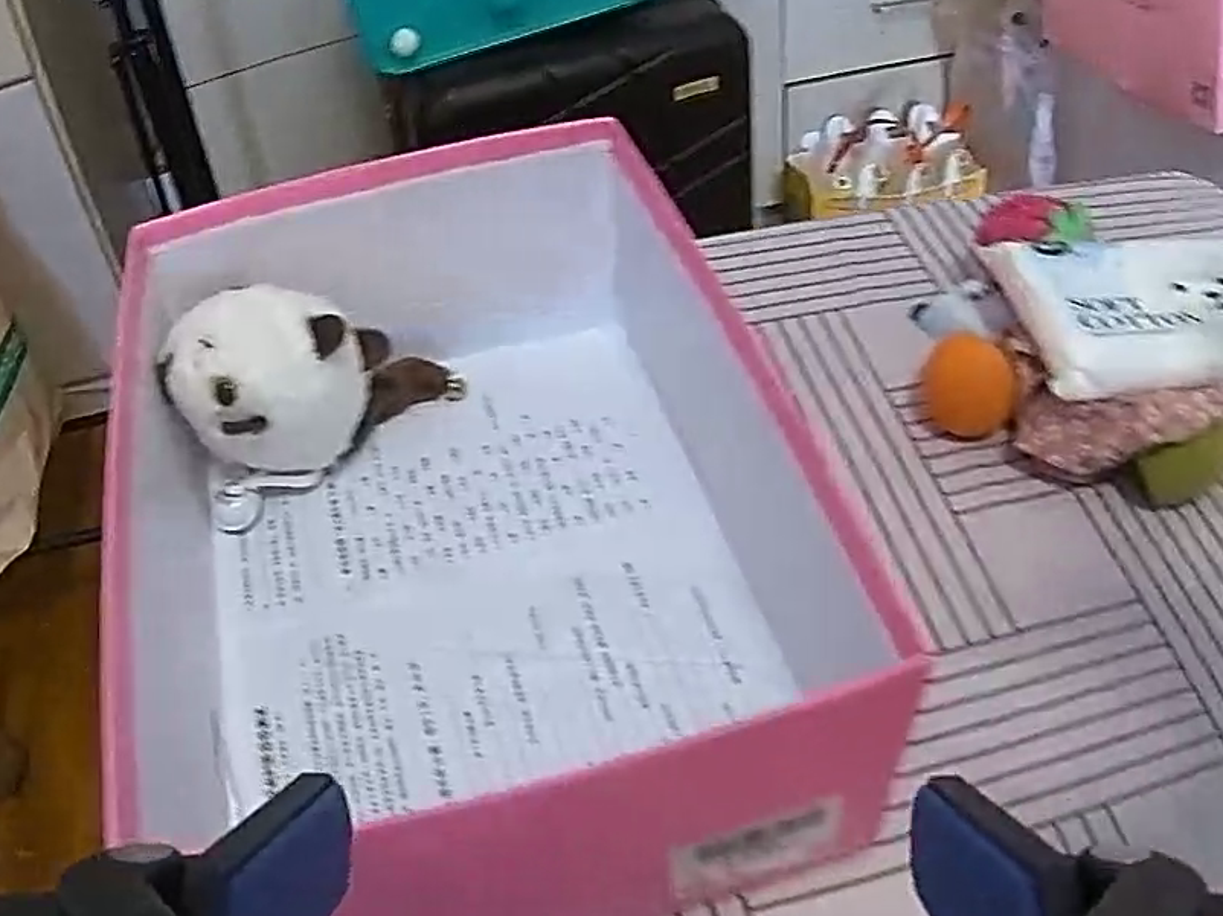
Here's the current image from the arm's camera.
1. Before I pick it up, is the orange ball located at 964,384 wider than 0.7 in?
Yes.
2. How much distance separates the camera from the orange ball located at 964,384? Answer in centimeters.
44.5 cm.
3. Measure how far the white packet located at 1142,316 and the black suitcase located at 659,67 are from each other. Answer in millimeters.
721 mm.
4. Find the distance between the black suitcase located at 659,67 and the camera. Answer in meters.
1.025 m.
